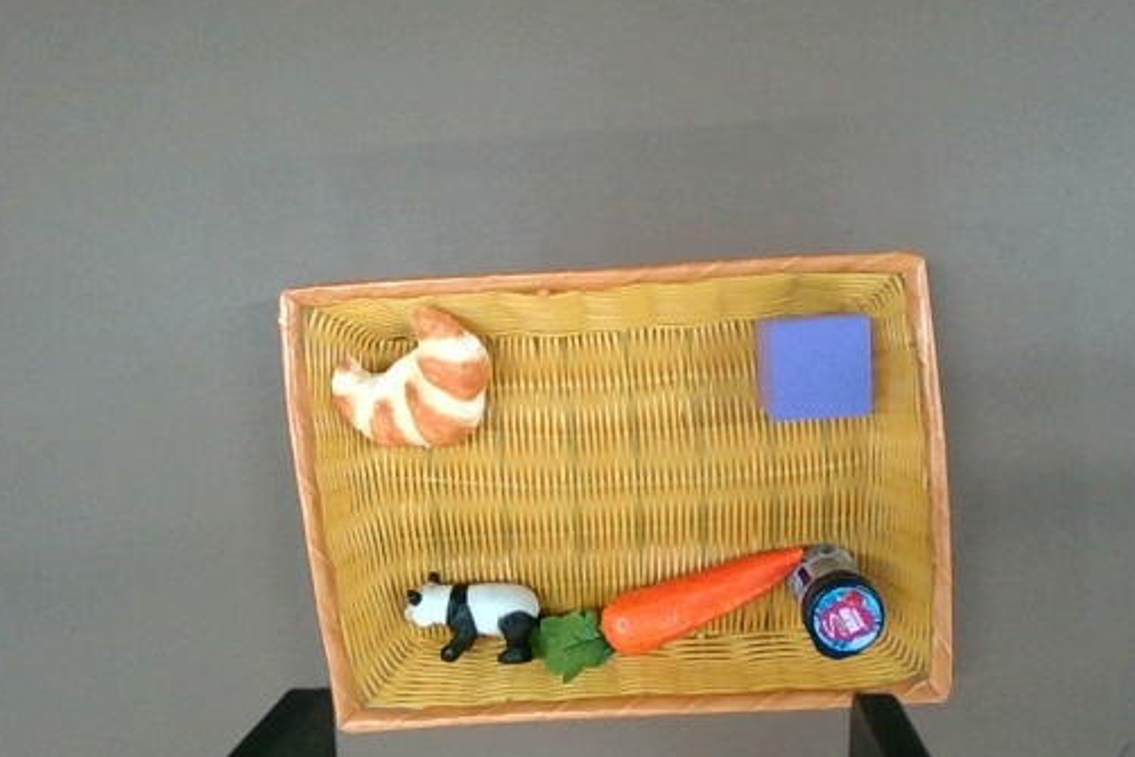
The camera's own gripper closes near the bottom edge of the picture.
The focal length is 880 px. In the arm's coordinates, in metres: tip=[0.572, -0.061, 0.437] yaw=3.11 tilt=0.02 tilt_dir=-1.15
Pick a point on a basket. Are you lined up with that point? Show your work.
Basket: at (622, 466)
Going straight down, the gripper lands at: (638, 459)
Offset right in the image ≈ -0.011 m
Offset up in the image ≈ -0.005 m
Image right, in the arm's axes = (cos(yaw), sin(yaw)) = (cos(3.11), sin(3.11)) = (-1.000, 0.032)
Image up, in the arm's axes = (-sin(yaw), cos(yaw)) = (-0.032, -1.000)
Move = offset right × image right + offset up × image up = -0.011 × (-1.000, 0.032) + (-0.005) × (-0.032, -1.000) = (0.011, 0.005) m
Target = tip + move = (0.572, -0.061) + (0.011, 0.005) = (0.583, -0.056) m
Distance to move = √(0.011² + 0.005²) = 0.012 m
Lined up (within 0.02 m)? 0.012 < 0.02, so yes
